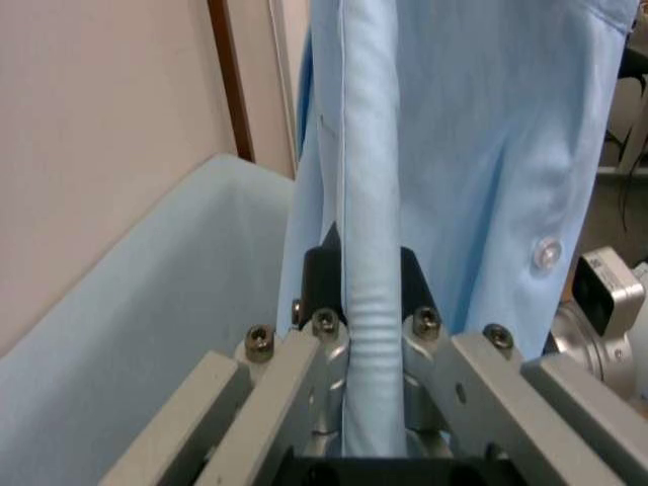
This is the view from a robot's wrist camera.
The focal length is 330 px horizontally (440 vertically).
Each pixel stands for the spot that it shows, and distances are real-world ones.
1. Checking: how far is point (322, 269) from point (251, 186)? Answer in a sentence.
It's about 0.712 meters.
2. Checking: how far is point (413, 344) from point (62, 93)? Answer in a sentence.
It's about 0.646 meters.
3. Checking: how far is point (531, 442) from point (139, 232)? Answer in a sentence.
It's about 0.687 meters.
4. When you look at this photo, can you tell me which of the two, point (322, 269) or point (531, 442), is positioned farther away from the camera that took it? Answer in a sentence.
Point (322, 269) is further away.
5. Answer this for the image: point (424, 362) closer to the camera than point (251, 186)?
yep
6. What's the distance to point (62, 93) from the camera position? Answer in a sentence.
The depth is 0.521 meters.
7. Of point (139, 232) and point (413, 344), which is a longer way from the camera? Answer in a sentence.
The farther one is point (139, 232).
